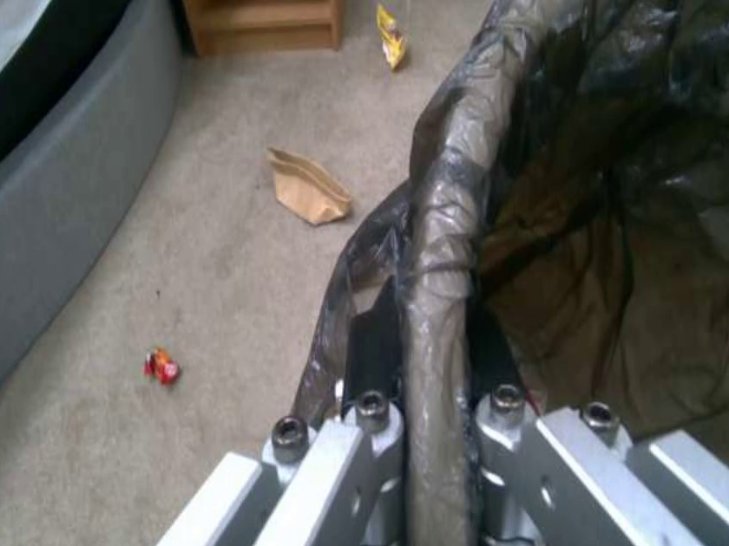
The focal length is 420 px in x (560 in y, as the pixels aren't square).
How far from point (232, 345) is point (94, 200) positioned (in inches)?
13.04

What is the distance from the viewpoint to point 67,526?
562 millimetres

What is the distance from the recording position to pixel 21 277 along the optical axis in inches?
25.61

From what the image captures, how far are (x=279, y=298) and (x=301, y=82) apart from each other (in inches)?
21.09

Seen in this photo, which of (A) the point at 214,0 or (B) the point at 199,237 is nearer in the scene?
(B) the point at 199,237

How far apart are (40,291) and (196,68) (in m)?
0.633

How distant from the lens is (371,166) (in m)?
0.899

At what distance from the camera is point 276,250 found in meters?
0.784

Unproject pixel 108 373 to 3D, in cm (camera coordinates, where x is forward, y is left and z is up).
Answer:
(67.6, 39.9, -11.9)

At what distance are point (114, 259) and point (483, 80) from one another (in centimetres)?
82.3

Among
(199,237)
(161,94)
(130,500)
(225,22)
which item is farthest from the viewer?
(225,22)

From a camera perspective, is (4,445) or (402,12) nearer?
(4,445)

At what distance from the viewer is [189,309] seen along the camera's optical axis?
0.727 meters

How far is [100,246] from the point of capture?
31.09 inches

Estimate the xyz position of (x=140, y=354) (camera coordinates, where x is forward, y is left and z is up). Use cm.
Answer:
(69.2, 35.8, -9.8)

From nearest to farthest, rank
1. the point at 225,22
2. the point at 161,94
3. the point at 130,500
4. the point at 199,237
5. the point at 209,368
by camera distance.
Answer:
the point at 130,500, the point at 209,368, the point at 199,237, the point at 161,94, the point at 225,22

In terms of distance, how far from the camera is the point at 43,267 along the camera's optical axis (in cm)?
68.6

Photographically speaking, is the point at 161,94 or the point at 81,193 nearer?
the point at 81,193

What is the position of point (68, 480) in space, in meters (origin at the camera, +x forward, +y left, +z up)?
(0.594, 0.407, -0.215)

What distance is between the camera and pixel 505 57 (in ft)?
0.460

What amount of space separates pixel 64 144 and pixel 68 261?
0.143 metres

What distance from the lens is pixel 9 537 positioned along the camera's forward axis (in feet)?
1.835

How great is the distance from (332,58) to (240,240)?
0.540m
